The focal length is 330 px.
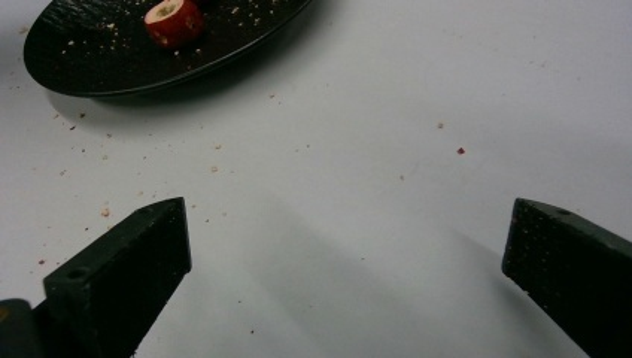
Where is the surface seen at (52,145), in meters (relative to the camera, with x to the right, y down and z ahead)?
(-0.147, -0.019, 0.180)

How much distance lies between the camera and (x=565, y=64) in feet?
0.472

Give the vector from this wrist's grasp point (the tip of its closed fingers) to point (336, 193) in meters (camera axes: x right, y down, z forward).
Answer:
(0.000, -0.001, 0.018)

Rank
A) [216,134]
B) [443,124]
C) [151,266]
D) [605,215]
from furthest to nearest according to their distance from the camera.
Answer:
[216,134], [443,124], [605,215], [151,266]

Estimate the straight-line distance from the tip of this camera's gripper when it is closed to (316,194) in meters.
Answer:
0.021

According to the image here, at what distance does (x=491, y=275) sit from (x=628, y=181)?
0.197 ft

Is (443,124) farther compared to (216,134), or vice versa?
(216,134)

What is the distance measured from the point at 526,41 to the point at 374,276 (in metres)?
0.138

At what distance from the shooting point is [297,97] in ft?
0.541

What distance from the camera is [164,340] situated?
0.111 meters

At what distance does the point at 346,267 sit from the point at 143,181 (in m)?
0.105

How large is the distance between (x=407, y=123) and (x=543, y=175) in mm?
55

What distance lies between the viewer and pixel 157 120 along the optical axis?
17.5 centimetres

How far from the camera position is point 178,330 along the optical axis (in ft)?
0.368

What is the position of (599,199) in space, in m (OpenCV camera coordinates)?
(0.097, 0.007, 0.109)

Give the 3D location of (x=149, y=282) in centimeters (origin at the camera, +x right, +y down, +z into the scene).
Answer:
(-3.5, 2.2, 6.9)

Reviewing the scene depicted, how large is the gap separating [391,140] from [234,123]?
0.078m

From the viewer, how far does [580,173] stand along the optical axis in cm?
11.5

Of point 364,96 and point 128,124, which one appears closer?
point 364,96

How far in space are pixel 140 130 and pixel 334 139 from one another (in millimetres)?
107

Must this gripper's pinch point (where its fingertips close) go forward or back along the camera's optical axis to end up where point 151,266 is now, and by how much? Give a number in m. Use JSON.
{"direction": "back", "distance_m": 0.043}

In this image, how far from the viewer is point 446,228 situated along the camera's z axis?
0.373ft

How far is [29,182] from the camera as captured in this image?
0.167m

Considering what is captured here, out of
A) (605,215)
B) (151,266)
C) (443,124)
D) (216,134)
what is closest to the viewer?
(151,266)

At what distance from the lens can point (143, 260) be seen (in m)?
0.067

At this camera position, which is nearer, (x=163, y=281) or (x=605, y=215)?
(x=163, y=281)

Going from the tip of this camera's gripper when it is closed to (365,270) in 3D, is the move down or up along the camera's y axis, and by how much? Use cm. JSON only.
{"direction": "down", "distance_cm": 2.5}
